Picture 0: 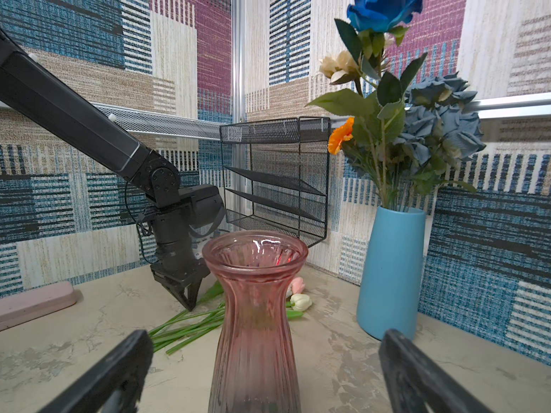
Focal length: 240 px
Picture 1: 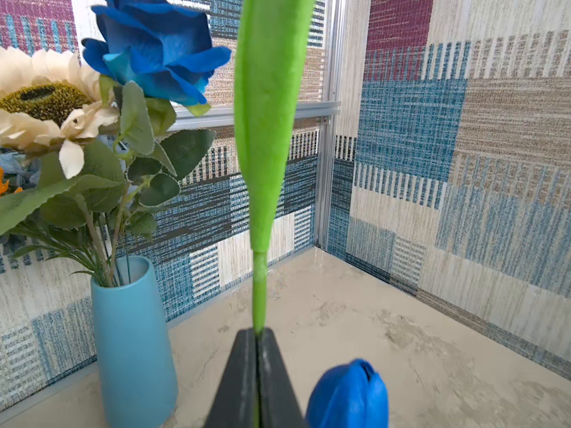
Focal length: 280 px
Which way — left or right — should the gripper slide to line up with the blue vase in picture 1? left
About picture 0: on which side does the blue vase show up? right
